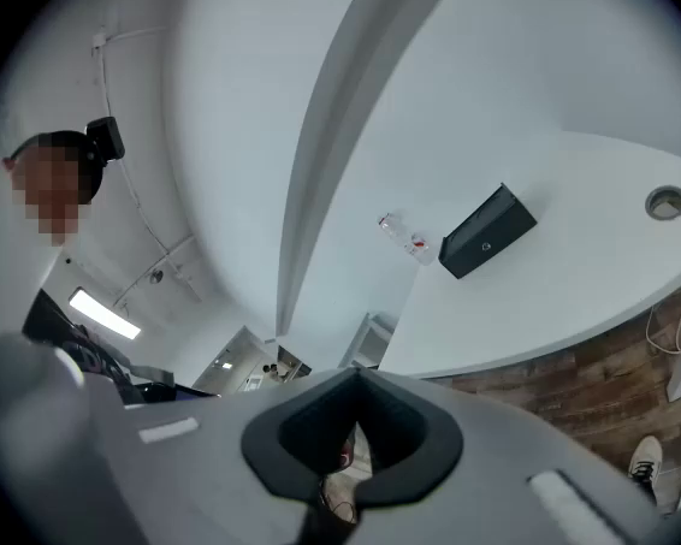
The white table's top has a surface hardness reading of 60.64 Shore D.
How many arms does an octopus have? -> An octopus has eight arms.
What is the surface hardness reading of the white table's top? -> 60.64 Shore D
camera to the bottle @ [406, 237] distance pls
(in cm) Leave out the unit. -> 74.5
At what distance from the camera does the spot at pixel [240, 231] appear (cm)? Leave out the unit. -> 131.8
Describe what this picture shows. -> A wide, distorted view of an indoor room shows a white table with a few items on it, a person at the left edge, a lit ceiling lamp, and part of a gripper at the bottom.
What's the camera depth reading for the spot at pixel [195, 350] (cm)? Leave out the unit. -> 301.7
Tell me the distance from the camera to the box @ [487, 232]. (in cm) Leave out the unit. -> 31.9
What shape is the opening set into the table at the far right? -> It is round.
